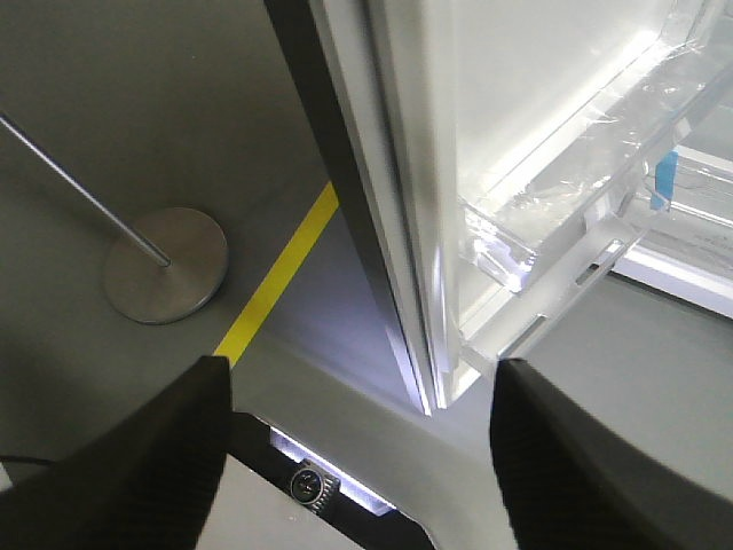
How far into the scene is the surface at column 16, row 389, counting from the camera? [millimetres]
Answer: That's 1208 mm.
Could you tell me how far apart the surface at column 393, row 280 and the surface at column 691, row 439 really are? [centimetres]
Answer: I'd say 76.7 cm.
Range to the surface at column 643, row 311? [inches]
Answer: It's 41.1 in away.
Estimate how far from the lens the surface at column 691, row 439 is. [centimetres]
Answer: I'd estimate 93.9 cm.
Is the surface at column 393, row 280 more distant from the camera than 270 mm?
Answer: Yes
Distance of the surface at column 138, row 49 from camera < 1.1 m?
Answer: No
